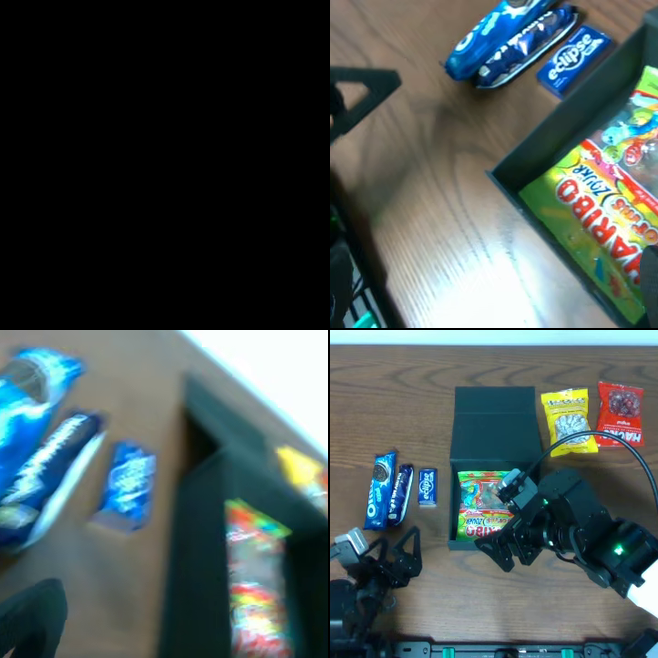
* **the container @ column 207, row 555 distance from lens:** 0.236 m.
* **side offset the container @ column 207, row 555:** 0.003 m right.
